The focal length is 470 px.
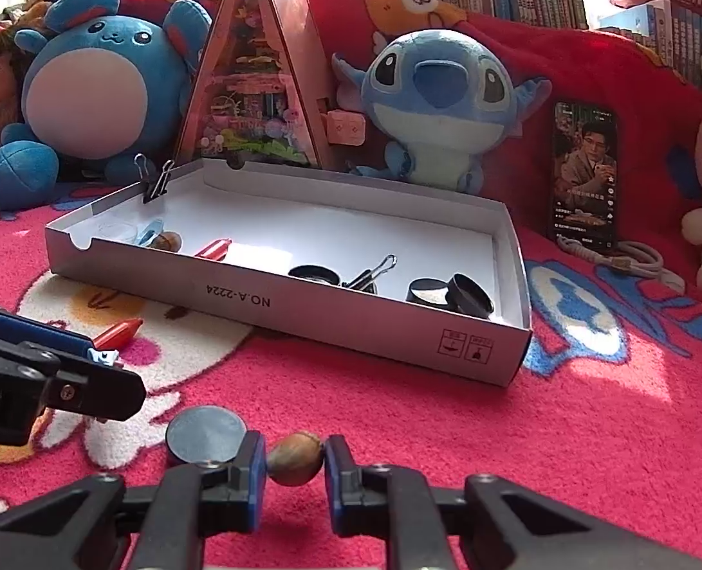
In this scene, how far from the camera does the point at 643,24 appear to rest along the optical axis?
42.9cm

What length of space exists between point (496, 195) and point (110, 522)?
1.595 feet

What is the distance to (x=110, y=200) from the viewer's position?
33.4cm

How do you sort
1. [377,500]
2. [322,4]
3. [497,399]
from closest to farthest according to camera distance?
[377,500] < [497,399] < [322,4]

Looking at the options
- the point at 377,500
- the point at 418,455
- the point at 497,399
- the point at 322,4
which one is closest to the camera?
the point at 377,500

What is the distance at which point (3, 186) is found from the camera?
1.191 feet

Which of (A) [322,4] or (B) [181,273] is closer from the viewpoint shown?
(B) [181,273]

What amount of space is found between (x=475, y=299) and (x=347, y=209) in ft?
0.61

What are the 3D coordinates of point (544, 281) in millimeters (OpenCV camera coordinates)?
(150, -5, 351)

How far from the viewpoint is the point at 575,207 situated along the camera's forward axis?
455mm

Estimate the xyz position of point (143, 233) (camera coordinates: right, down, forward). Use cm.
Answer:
(-14.8, -3.9, 32.0)

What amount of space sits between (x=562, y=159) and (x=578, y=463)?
36.8 centimetres

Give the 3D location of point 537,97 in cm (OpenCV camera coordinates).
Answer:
(20.3, -20.3, 46.1)

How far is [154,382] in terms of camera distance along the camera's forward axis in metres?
0.20

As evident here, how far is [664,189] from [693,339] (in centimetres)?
22.9

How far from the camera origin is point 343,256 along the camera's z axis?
1.140 feet

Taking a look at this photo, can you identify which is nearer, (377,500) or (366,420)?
(377,500)

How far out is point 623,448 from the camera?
197 millimetres

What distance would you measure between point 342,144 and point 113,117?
0.24m

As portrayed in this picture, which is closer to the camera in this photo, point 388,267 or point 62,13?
point 388,267

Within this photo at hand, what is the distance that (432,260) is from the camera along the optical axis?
0.36m

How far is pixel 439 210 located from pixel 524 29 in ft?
0.87

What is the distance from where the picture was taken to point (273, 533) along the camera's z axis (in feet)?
0.48
